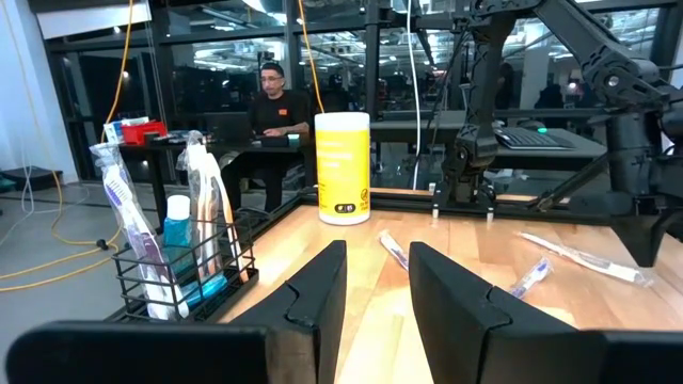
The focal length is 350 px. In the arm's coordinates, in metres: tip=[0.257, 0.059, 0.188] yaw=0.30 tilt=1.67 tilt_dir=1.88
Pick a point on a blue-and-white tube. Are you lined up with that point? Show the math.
Blue-and-white tube: pixel (179, 232)
Where the gripper would land, going straight down: below the picture
Gap right in the picture ≈ -0.196 m
Gap up in the picture ≈ 0.257 m
Picture right, in the arm's axes = (cos(yaw), sin(yaw)) = (cos(0.30), sin(0.30)) = (0.955, 0.296)
Picture up, in the arm's axes = (-sin(yaw), cos(yaw)) = (-0.296, 0.955)
Move = gap right × picture right + gap up × picture up = -0.196 × (0.955, 0.296) + 0.257 × (-0.296, 0.955) = (-0.263, 0.187) m
Goal = tip + move = (0.257, 0.059) + (-0.263, 0.187) = (-0.006, 0.246) m
Length of the move = √((-0.263)² + 0.187²) = 0.323 m
Lined up (within 0.02 m)? 0.323 ≥ 0.02, so no
